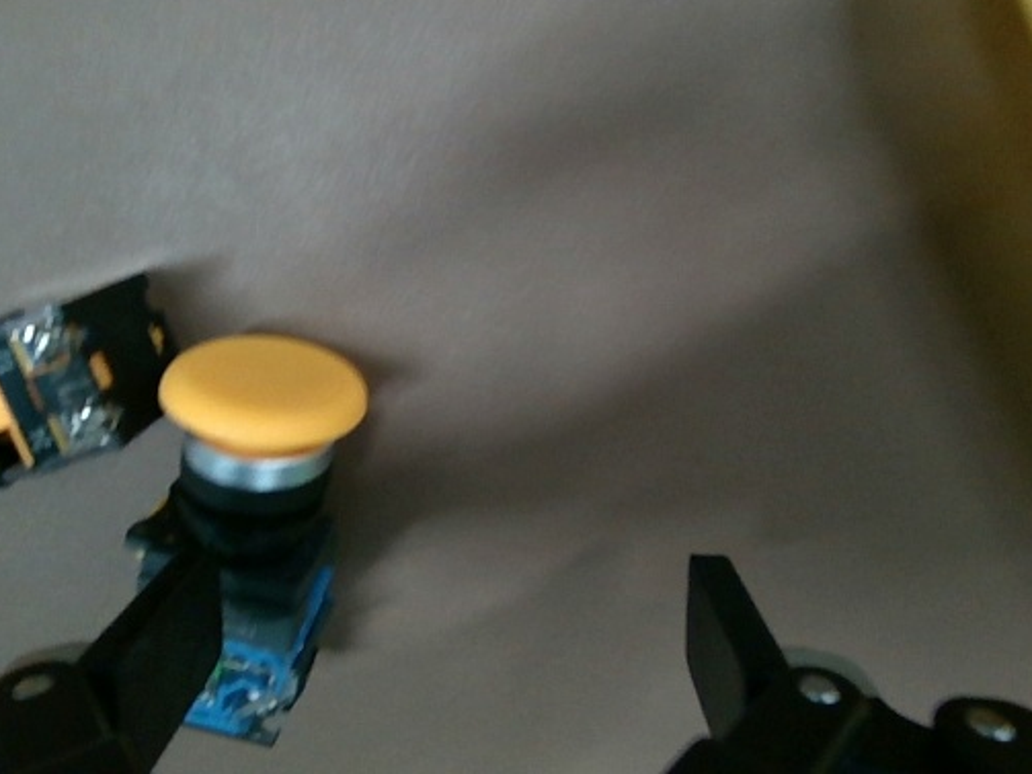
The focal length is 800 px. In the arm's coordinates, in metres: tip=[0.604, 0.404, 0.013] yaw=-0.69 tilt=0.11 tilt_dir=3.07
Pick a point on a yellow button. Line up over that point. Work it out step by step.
Yellow button: at (253, 395)
Spot straight below the gripper: (474, 533)
Gap right in the picture: about -0.036 m
Gap up in the picture: about 0.043 m
Picture right, in the arm's axes = (cos(yaw), sin(yaw)) = (cos(-0.69), sin(-0.69)) = (0.771, -0.637)
Picture up, in the arm's axes = (-sin(yaw), cos(yaw)) = (0.637, 0.771)
Move = gap right * picture right + gap up * picture up = -0.036 * (0.771, -0.637) + 0.043 * (0.637, 0.771) = (0.000, 0.056) m
New position = tip + move = (0.604, 0.404) + (0.000, 0.056) = (0.604, 0.460) m
Distance to move = sqrt(0.000^2 + 0.056^2) = 0.056 m
Lined up to begin with (within 0.02 m)? 0.056 >= 0.02, so no
